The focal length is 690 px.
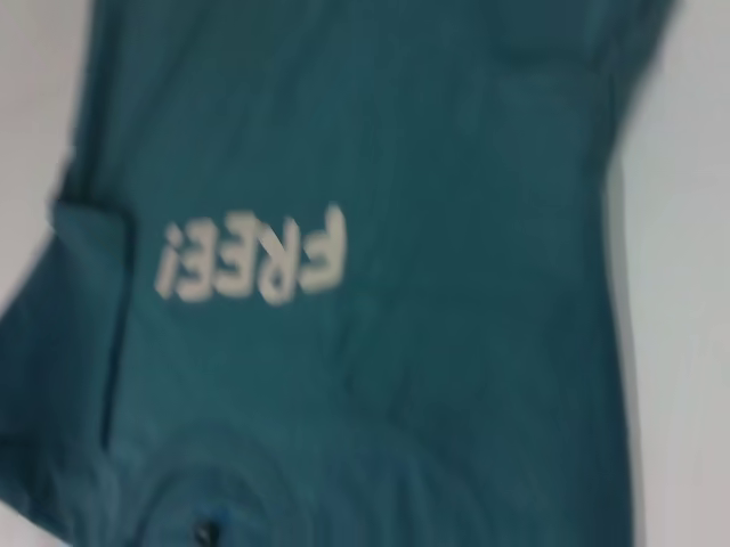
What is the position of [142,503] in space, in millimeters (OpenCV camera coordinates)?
(-156, 155, 473)

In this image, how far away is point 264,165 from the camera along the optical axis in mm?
466

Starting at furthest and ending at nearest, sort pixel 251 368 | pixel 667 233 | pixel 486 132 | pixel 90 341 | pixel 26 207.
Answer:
pixel 26 207 → pixel 90 341 → pixel 251 368 → pixel 486 132 → pixel 667 233

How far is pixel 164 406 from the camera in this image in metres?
0.48

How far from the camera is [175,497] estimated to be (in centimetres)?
45.3

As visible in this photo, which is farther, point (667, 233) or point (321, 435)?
point (321, 435)

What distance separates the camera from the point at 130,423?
0.50m

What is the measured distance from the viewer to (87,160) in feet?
1.99

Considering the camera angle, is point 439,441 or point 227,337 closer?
point 439,441

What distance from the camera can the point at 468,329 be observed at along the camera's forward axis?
0.34 metres

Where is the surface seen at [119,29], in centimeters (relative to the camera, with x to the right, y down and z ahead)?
(-23.2, -22.6, 64.0)

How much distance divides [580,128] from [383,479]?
198mm

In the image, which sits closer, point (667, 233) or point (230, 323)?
point (667, 233)

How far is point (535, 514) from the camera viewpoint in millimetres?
301

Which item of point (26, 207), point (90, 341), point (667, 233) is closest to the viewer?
point (667, 233)

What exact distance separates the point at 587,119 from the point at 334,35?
196 millimetres

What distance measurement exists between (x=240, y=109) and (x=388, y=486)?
287 millimetres

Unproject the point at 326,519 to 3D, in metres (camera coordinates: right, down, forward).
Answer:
(-0.024, 0.131, 0.372)

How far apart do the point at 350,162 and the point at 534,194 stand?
12.6cm

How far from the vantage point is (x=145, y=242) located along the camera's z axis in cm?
53.5

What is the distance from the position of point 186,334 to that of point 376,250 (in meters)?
0.17

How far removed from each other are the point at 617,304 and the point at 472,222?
0.279 feet

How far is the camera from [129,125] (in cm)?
58.5
